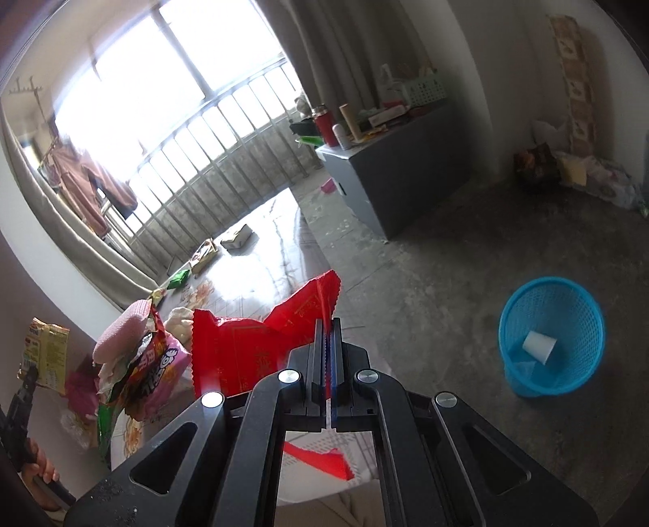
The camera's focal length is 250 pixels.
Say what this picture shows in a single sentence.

A black gripper holds a red wrapper over a cluttered table in a room with a bright barred window, a grey cabinet and a blue basket on the concrete floor.

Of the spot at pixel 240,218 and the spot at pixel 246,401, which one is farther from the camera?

I'd go with the spot at pixel 240,218.

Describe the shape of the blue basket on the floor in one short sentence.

It is round, with an open top.

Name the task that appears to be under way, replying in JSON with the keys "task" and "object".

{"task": "picking up litter from a cluttered table", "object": "red wrapper"}

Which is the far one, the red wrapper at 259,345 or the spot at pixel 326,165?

The spot at pixel 326,165, it's more distant.

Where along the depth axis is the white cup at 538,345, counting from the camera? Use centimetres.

Roughly 41.5 cm from the viewpoint.

